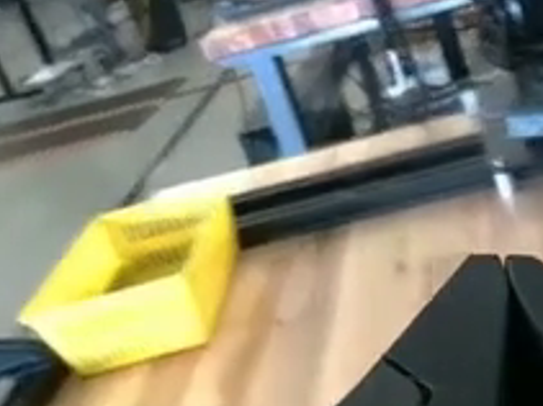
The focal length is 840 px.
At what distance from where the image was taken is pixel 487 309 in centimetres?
8.4

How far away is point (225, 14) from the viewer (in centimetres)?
183.1

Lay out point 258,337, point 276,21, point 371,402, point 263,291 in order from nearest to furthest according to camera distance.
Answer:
1. point 371,402
2. point 258,337
3. point 263,291
4. point 276,21

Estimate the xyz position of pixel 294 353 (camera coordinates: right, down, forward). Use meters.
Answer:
(0.016, 0.091, 0.521)

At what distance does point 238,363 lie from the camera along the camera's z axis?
534 millimetres

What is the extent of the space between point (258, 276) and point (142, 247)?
0.11 metres

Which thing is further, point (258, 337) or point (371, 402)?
point (258, 337)

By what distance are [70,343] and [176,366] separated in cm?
7.0

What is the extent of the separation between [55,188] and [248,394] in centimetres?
377.6

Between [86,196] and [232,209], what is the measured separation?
322.7 centimetres

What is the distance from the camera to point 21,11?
198.16 inches

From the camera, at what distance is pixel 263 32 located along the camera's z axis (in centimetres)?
169.6

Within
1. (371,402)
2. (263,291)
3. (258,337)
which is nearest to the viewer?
(371,402)

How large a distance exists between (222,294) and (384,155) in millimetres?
211

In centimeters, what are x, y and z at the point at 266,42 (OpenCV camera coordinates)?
(-0.6, -32.3, 169.1)

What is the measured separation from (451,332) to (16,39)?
5.31 m

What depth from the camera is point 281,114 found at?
1727mm

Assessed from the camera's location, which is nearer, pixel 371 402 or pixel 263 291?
pixel 371 402

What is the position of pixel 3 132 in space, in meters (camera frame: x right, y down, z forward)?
(-1.557, -0.433, 5.356)

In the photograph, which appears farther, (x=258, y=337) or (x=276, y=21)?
(x=276, y=21)

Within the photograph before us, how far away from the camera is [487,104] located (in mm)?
702

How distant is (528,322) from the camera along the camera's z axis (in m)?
0.08

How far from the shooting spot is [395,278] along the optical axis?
55.8 centimetres
